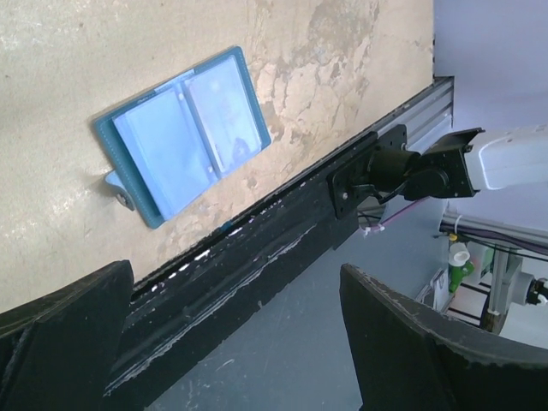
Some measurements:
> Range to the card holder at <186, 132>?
312 millimetres
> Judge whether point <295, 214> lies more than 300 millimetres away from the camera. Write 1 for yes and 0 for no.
1
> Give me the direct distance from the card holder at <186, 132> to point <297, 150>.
165 millimetres
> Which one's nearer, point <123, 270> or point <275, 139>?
Point <123, 270>
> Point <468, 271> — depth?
928 millimetres
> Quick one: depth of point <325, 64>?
446 millimetres
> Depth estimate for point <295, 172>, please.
448 millimetres
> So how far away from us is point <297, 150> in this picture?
442 millimetres
